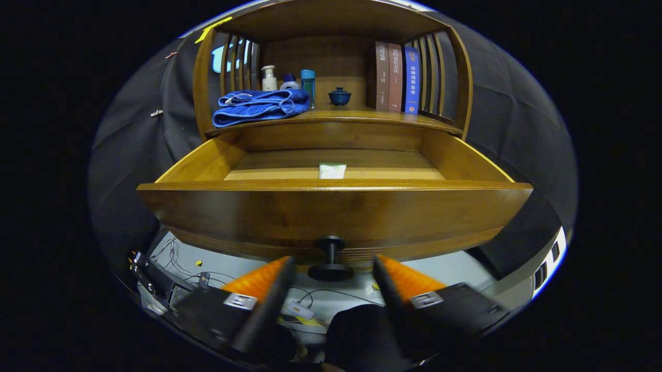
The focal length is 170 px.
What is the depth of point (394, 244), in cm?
15.0
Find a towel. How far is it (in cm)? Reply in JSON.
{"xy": [258, 106], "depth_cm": 24.0}
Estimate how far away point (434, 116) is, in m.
0.336
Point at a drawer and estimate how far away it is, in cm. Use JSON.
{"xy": [331, 206], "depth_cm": 12.0}
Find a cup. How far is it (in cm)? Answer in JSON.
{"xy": [340, 96], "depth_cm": 40.4}
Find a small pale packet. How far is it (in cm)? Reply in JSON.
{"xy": [332, 170], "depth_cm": 32.0}
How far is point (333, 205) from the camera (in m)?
0.118
